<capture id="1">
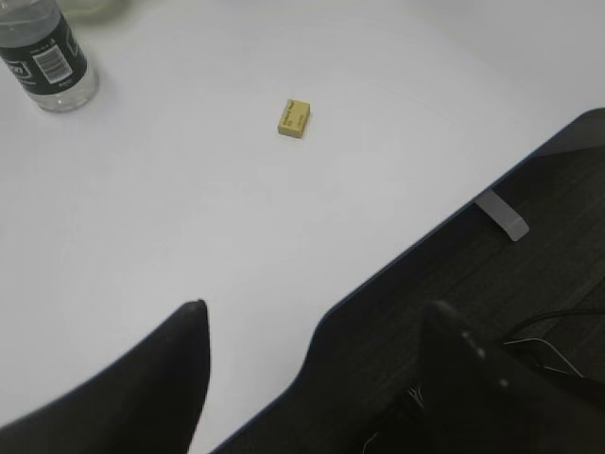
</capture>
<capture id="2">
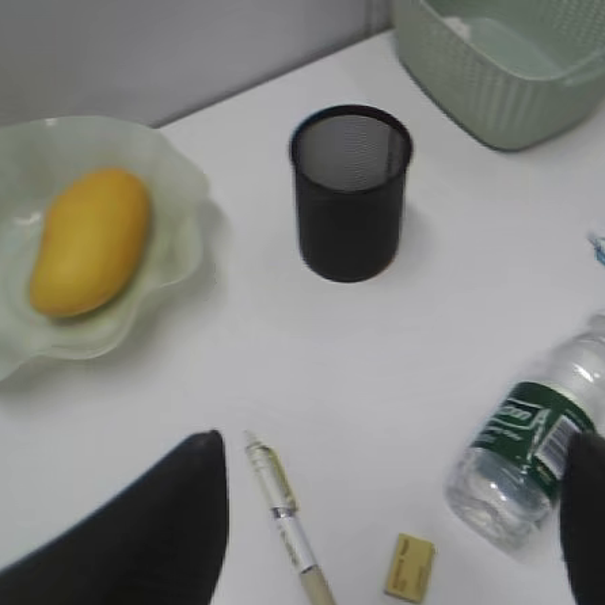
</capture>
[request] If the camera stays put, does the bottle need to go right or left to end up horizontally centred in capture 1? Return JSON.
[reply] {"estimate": "right"}
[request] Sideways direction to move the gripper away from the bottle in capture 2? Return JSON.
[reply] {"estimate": "left"}
